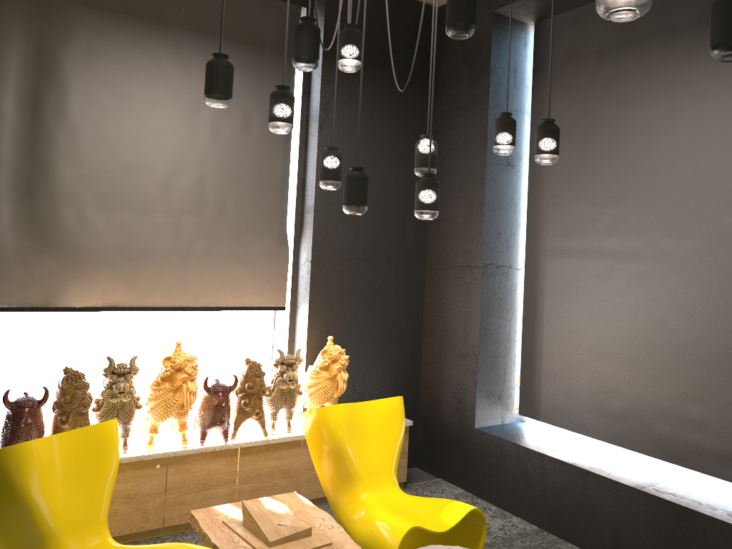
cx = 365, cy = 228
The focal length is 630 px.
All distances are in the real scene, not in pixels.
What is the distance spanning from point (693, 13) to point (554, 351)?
97.8 inches

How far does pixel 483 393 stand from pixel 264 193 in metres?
2.27

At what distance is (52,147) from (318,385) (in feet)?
7.60

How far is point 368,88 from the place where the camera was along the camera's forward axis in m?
5.09

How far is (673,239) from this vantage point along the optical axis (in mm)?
4003

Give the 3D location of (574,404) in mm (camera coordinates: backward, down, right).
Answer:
(-4549, 1263, 1499)

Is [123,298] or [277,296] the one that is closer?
[123,298]

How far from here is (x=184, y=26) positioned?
450 centimetres

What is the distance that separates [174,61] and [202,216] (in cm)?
111

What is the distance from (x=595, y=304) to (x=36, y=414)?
358 cm

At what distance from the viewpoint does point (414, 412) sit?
5.32 metres

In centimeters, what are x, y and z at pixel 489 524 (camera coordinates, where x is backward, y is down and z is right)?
(-423, 198, 82)

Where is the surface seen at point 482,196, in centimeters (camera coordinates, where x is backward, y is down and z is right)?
(-487, -24, 90)

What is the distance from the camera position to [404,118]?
17.3 ft

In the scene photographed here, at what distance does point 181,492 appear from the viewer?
12.6 feet

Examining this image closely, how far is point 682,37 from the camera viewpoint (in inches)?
159

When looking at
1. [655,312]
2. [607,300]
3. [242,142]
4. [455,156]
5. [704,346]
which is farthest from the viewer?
[455,156]

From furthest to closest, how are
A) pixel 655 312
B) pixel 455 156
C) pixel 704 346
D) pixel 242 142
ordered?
pixel 455 156 > pixel 242 142 > pixel 655 312 > pixel 704 346

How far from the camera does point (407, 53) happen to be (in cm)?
530

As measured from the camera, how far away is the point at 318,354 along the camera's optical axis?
4.82 metres

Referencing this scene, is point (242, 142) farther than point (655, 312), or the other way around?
point (242, 142)

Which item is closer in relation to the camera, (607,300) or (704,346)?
(704,346)

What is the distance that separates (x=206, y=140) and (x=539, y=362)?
3001mm
